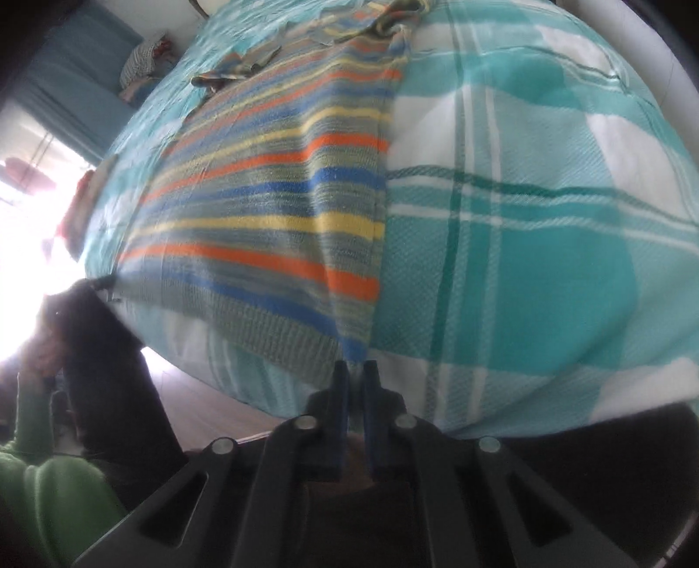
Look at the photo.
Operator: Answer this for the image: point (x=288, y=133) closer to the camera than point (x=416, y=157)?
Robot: No.
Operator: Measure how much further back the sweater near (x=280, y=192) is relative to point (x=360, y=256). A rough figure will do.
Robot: The sweater near (x=280, y=192) is farther by 3 cm.
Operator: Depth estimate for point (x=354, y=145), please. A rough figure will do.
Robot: The camera is 13 cm from point (x=354, y=145).
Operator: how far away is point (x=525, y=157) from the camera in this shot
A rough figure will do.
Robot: Its depth is about 10 cm.
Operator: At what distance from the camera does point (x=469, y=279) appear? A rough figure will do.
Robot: Depth: 10 cm.
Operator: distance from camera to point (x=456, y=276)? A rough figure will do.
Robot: Roughly 11 cm from the viewpoint.
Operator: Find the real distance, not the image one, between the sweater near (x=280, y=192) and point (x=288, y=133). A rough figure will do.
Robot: Looks like 5 cm.
